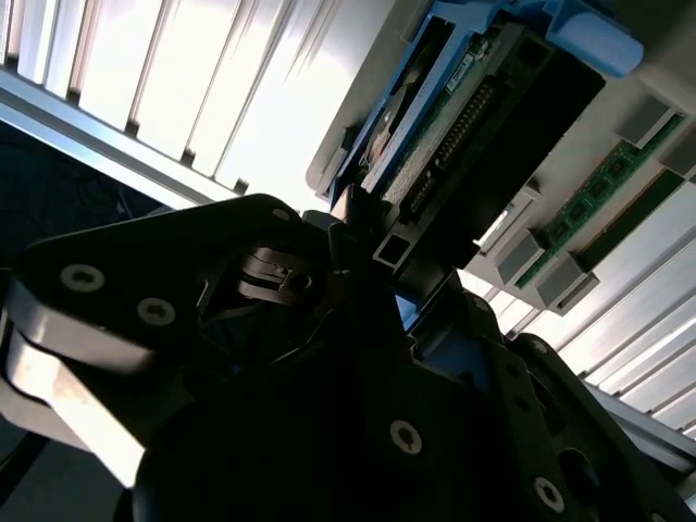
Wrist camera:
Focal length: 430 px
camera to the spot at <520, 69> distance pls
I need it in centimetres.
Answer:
around 9.9cm
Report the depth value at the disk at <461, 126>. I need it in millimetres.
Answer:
around 110mm
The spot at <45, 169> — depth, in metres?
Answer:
around 1.216m
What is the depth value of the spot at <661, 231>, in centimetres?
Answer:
around 29.1cm
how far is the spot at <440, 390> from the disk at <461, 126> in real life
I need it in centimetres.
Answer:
around 6.5cm
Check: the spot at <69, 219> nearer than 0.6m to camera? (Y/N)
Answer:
N
